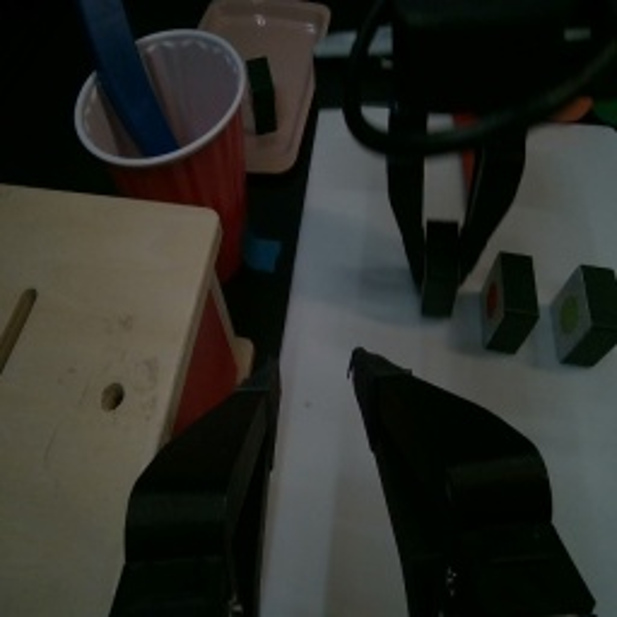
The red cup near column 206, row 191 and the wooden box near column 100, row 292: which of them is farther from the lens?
red cup
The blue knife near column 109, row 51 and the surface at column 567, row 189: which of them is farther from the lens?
surface at column 567, row 189
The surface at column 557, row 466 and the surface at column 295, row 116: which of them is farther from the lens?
surface at column 295, row 116
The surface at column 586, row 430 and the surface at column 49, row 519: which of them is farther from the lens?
surface at column 586, row 430
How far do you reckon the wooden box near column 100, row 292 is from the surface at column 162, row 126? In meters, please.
0.119
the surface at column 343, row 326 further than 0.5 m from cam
No.
